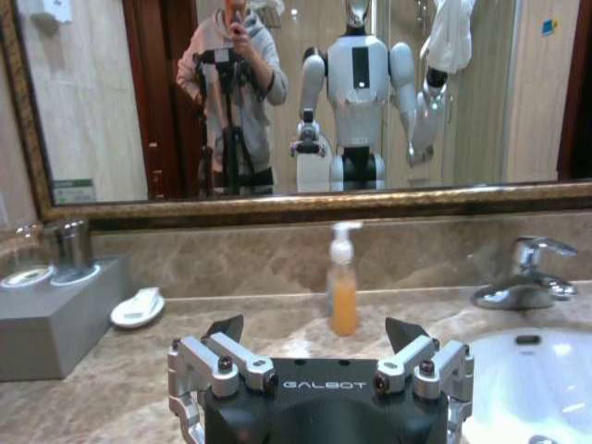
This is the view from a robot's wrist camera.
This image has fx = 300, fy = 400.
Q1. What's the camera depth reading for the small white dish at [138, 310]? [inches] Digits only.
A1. 23.3

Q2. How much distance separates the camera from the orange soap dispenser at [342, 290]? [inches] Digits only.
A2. 21.2

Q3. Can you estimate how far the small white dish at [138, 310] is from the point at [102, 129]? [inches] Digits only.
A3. 27.3

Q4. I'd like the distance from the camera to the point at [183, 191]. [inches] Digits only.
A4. 75.3

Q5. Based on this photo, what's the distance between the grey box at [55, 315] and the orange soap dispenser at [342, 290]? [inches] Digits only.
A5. 18.2

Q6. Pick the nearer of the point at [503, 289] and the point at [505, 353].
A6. point at [505, 353]

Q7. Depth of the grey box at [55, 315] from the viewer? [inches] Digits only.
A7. 18.3

